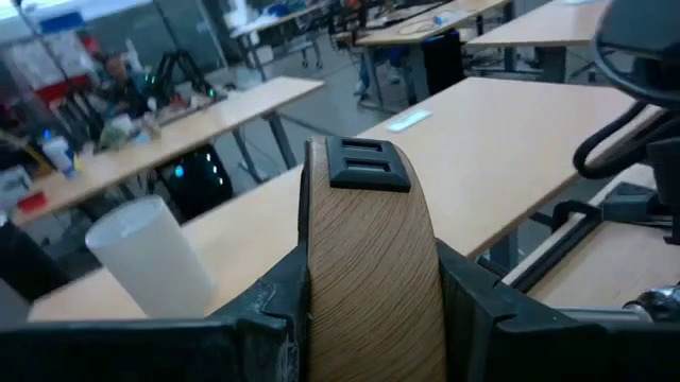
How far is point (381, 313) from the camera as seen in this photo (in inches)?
3.09

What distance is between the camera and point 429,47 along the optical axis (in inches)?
90.22

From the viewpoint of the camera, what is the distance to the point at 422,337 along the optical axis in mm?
78

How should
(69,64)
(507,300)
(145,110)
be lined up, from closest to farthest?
1. (507,300)
2. (145,110)
3. (69,64)

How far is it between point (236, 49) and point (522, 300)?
460.8 centimetres

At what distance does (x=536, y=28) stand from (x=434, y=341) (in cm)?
214.0

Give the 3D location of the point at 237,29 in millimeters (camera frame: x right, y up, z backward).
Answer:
(-1258, 1969, -4094)

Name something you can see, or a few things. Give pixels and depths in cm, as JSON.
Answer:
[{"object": "wooden disc", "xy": [371, 270], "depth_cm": 8.3}]

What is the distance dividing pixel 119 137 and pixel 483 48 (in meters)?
2.118

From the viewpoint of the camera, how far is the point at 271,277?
7.6 cm

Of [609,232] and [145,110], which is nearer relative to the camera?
[609,232]

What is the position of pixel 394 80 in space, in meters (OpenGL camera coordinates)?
(0.511, 1.106, -3.352)

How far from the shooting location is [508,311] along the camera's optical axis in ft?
0.199

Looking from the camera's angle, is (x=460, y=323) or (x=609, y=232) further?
(x=609, y=232)

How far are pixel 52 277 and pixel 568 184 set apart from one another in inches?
57.02

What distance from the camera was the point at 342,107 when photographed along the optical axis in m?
3.542

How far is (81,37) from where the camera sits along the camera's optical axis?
2992mm

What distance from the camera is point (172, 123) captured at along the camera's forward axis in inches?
88.39
